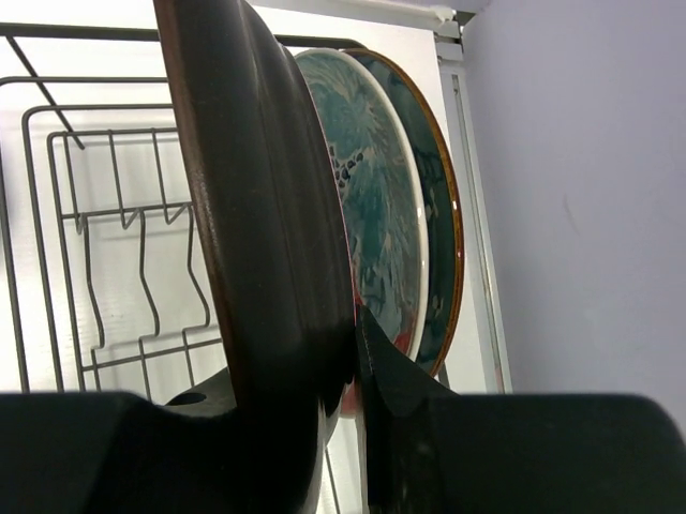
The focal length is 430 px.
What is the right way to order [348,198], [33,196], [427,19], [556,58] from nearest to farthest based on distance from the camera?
[348,198] → [33,196] → [556,58] → [427,19]

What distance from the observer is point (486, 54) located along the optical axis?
480 millimetres

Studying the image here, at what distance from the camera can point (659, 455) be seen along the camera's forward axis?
0.032 metres

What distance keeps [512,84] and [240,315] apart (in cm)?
47.1

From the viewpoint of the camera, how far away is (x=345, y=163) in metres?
0.237

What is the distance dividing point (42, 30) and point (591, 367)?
47.9 cm

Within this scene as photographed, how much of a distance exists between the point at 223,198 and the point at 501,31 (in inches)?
19.58

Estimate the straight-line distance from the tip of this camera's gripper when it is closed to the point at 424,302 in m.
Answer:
0.046

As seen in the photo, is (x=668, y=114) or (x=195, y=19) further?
(x=668, y=114)

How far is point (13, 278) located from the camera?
0.976 ft

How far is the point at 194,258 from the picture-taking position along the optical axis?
0.345 metres

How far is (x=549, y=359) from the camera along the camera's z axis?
0.429m

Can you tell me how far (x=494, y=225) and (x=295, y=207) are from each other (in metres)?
0.431

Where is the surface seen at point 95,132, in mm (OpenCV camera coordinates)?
(-194, -100, 326)

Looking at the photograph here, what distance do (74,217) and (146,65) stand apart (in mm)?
141

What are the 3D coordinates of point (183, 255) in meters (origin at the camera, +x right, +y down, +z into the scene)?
(-0.130, -0.004, 0.342)

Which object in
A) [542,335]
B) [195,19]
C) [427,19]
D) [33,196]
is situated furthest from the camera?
[427,19]

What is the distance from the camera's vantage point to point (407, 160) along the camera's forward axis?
17.5cm

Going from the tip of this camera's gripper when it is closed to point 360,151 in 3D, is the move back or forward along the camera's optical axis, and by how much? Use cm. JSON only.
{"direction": "forward", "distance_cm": 7.4}

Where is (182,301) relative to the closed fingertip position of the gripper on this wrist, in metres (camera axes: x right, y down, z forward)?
(-0.124, 0.014, 0.187)

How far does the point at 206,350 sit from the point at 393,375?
0.928 feet

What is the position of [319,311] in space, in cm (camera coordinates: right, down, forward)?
(-0.6, 1.1, 9.5)

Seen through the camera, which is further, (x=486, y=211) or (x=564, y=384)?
(x=486, y=211)

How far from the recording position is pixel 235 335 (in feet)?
0.223

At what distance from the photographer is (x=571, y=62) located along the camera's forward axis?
1.255 feet

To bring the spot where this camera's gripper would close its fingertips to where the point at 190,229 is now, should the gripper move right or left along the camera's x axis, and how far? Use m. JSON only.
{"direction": "left", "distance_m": 0.122}

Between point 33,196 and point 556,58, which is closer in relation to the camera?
point 33,196
